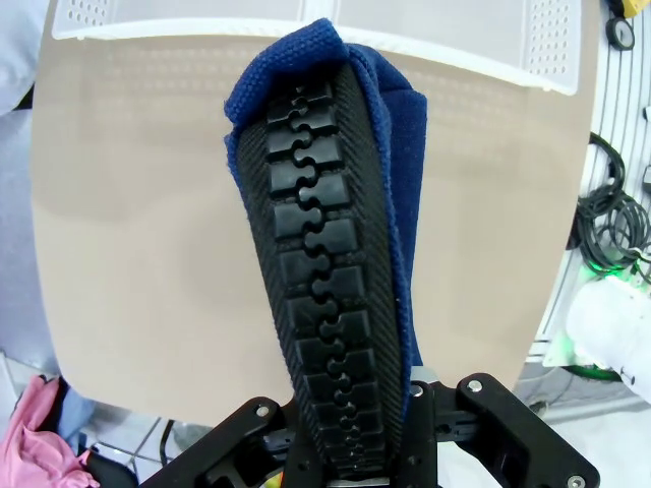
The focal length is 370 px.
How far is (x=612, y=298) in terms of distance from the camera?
0.466 m

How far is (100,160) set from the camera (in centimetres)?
30.5

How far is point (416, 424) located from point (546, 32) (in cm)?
34.2

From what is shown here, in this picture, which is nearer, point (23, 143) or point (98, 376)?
point (98, 376)

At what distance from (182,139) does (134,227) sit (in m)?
0.099

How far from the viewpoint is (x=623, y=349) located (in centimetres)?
40.6

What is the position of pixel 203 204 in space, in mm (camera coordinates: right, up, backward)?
(-113, 42, -326)

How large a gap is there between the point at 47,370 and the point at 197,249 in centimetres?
184.4

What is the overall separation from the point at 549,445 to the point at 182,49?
0.359 metres

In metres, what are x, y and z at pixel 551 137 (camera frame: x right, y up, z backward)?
(0.232, 0.116, -0.319)

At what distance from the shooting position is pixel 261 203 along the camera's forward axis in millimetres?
66

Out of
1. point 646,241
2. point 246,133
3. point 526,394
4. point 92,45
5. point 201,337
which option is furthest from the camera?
point 526,394

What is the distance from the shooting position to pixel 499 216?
1.129ft

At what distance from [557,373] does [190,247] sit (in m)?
1.866

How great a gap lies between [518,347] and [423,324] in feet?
0.449

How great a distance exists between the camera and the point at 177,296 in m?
0.355

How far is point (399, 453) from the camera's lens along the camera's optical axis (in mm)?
77

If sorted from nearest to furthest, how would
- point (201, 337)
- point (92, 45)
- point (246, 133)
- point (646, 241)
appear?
point (246, 133) < point (92, 45) < point (201, 337) < point (646, 241)

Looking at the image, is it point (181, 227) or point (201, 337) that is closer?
point (181, 227)

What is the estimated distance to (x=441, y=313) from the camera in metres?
0.376

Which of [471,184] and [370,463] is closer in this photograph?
[370,463]

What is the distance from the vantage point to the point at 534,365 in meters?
0.587

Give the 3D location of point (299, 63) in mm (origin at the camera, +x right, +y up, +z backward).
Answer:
(-5, 36, -66)
